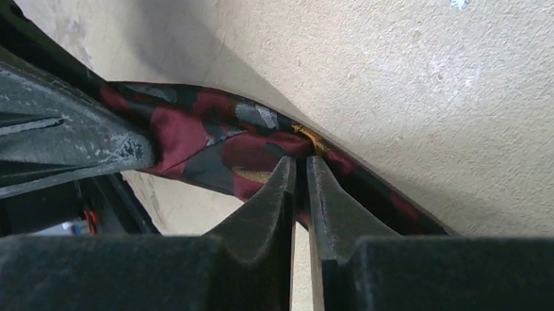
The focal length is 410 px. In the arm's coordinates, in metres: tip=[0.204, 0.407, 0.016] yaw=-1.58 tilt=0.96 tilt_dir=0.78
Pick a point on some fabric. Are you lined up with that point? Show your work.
Fabric: at (223, 137)
Spot straight below the gripper: (317, 159)
Error right in the image ≈ -0.022 m
Error up in the image ≈ 0.010 m
Image right, in the arm's axes = (cos(yaw), sin(yaw)) = (cos(-1.58), sin(-1.58)) = (-0.009, -1.000)
Image up, in the arm's axes = (-sin(yaw), cos(yaw)) = (1.000, -0.009)
Move = error right × image right + error up × image up = -0.022 × (-0.009, -1.000) + 0.010 × (1.000, -0.009) = (0.010, 0.022) m
Goal = tip + move = (0.204, 0.407) + (0.010, 0.022) = (0.214, 0.429) m
Length of the move = √(0.010² + 0.022²) = 0.024 m
Lined up (within 0.02 m)? 0.024 ≥ 0.02, so no
